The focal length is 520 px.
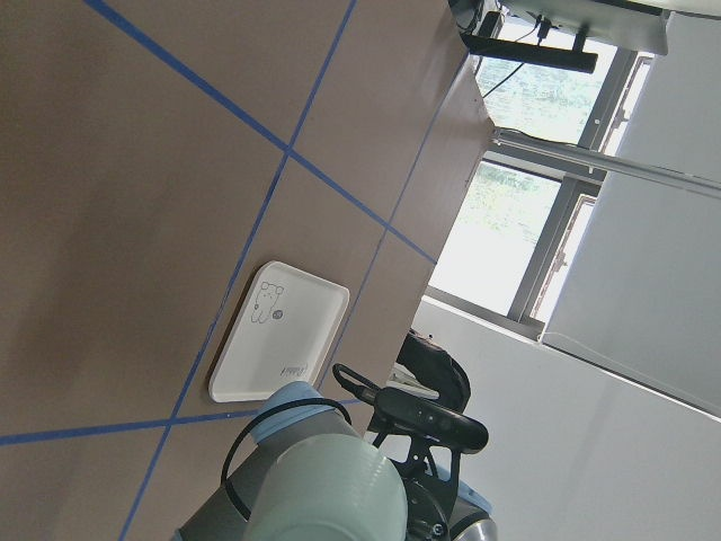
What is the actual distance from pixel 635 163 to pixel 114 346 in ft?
3.948

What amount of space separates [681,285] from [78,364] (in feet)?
7.713

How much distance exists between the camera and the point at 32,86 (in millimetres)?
409

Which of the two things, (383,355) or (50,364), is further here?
(383,355)

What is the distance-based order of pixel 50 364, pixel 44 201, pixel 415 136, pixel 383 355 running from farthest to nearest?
pixel 383 355, pixel 415 136, pixel 50 364, pixel 44 201

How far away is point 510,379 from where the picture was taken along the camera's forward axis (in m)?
2.330

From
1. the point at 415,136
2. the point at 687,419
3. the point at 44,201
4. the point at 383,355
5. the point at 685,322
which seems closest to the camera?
the point at 44,201

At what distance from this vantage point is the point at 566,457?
218.9 centimetres

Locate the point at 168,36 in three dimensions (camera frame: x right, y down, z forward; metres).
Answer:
(-0.181, -0.223, 0.493)

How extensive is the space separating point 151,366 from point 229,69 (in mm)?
360

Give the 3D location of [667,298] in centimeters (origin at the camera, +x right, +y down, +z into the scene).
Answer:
(130.9, 10.8, 222.7)

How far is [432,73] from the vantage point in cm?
98.8

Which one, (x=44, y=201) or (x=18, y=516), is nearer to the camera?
(x=44, y=201)

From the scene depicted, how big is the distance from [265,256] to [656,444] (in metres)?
1.987

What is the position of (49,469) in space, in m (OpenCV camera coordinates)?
(-0.334, 0.211, 0.558)

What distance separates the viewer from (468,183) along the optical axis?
139.6 cm

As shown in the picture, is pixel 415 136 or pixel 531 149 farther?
pixel 531 149

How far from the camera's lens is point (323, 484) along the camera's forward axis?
0.866ft

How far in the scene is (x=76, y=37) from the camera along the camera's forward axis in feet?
1.389

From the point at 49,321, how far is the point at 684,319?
7.785ft

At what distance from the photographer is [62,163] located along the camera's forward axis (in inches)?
17.79

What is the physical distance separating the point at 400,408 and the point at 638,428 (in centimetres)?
207.9

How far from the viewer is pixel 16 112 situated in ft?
1.332
